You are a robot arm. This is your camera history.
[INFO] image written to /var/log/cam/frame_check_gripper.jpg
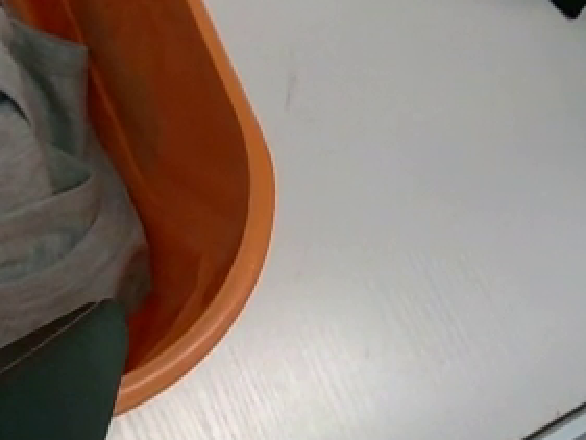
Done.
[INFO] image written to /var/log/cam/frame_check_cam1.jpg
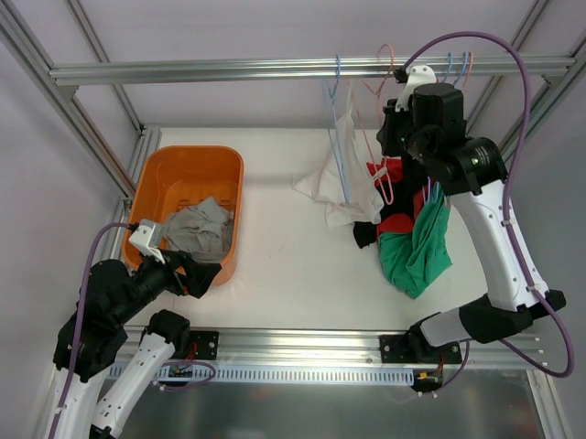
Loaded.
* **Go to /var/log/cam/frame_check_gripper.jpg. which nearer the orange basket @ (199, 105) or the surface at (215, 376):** orange basket @ (199, 105)
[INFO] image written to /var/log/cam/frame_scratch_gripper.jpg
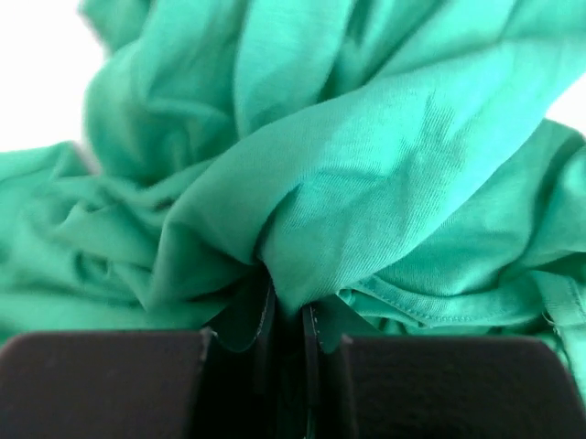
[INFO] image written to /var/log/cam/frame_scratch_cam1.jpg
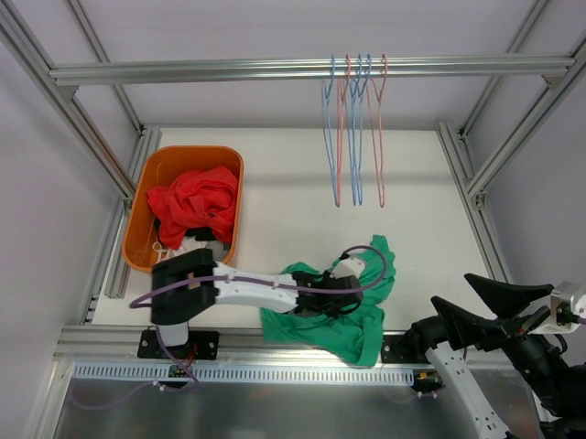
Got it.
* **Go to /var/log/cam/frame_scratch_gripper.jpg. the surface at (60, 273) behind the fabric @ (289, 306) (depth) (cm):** 3.1
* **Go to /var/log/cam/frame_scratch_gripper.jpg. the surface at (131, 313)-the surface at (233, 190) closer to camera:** surface at (233, 190)
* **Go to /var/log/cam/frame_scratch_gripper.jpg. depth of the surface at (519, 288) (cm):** 13.3
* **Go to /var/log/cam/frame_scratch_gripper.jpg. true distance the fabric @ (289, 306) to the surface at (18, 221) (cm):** 11.1
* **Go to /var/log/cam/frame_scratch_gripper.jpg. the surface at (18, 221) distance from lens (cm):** 13.5
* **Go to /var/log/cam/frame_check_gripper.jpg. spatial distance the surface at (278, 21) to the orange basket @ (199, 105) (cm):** 21.6
